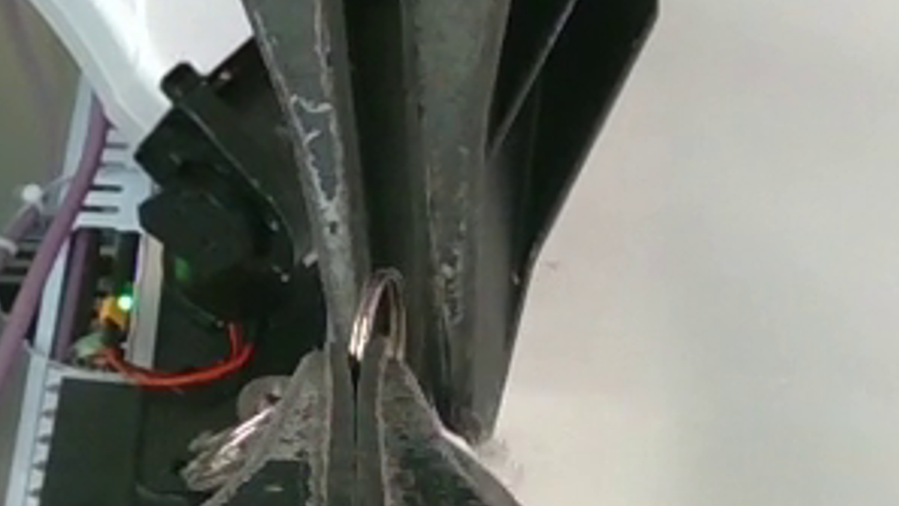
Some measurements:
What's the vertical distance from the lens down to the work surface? ~19.1 in
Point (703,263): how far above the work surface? ~0.0 in
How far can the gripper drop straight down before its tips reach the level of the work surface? ~13.8 in
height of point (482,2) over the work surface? ~14.7 in
